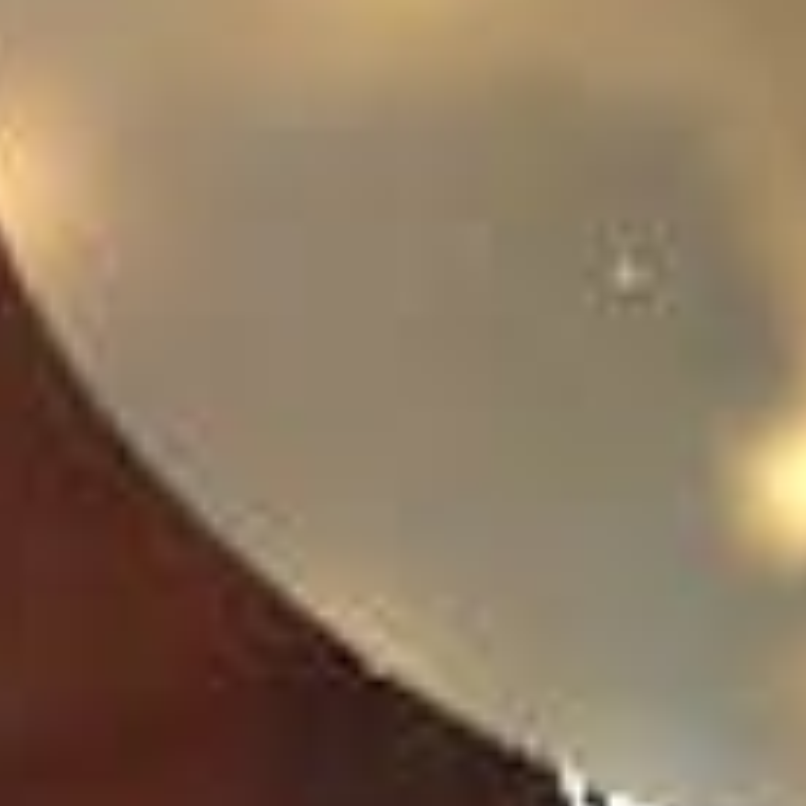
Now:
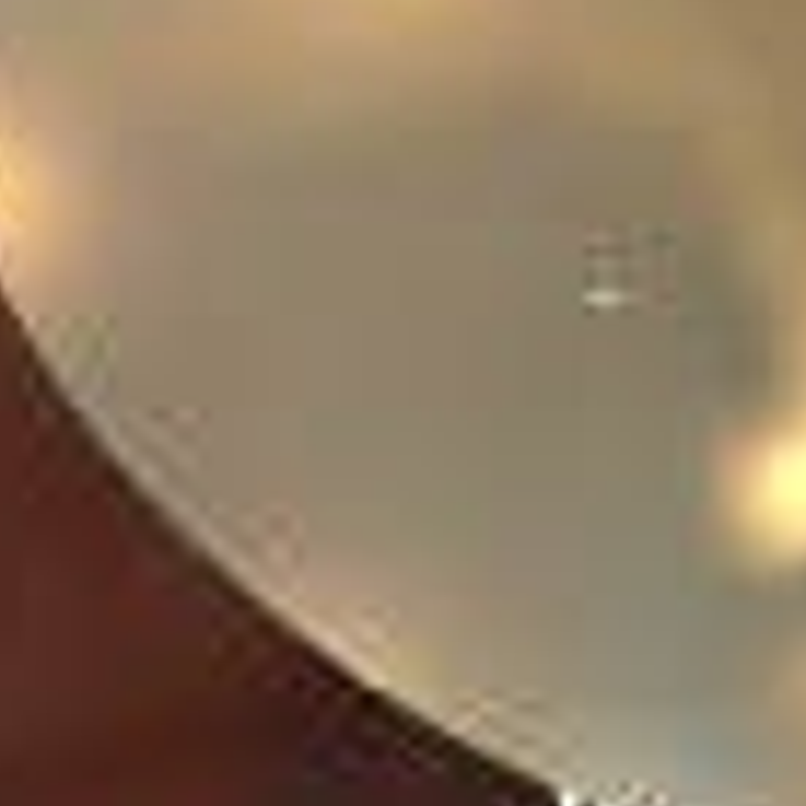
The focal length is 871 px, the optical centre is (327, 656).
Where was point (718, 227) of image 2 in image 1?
[730, 221]
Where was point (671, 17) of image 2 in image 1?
[686, 11]
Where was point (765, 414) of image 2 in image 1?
[776, 410]
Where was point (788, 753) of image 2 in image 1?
[793, 748]
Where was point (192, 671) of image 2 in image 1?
[198, 661]
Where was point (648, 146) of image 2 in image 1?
[661, 139]
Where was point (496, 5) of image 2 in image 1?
out of view
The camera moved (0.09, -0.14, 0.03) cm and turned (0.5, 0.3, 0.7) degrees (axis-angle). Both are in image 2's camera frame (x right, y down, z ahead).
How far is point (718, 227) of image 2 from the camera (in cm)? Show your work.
Same point in image 1: (730, 221)
Lens distortion: too large to triangulate
Depth by eye ~ 25.6 cm
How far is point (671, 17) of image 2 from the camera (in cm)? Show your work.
Same point in image 1: (686, 11)
Lens distortion: too large to triangulate
Depth by eye ~ 24.2 cm
